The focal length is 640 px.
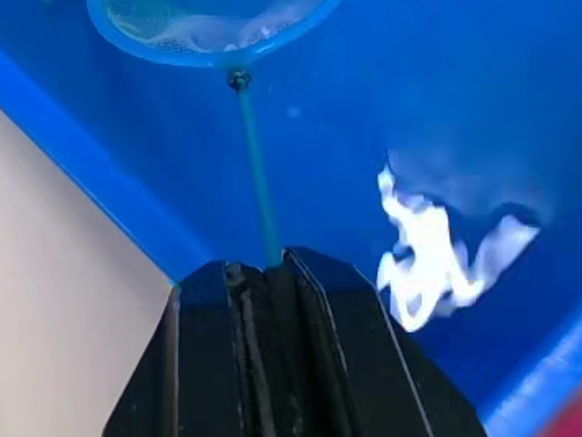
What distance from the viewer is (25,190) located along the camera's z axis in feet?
0.693

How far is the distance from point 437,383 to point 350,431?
0.012m

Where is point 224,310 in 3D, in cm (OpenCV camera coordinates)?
(-0.7, 1.0, 7.0)

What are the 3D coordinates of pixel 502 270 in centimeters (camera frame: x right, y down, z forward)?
(5.5, 1.4, 17.3)

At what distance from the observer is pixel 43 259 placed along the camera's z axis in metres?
0.207

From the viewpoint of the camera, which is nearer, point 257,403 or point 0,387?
point 257,403

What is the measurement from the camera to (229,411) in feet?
0.190

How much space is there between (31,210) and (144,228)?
100 mm

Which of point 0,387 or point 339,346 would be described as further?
point 0,387

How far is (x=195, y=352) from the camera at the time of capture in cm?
6.4

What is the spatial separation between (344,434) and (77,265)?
16.6 centimetres

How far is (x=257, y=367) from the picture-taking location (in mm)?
67

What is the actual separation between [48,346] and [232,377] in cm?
15.9

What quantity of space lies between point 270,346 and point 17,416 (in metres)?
0.159

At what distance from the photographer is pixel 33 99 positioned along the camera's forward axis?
0.468ft

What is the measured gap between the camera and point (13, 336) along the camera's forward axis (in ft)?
0.658

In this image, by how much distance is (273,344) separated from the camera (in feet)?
0.232

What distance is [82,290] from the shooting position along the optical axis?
0.668 ft

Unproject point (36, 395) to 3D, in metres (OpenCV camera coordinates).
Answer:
(-0.082, 0.057, 0.196)
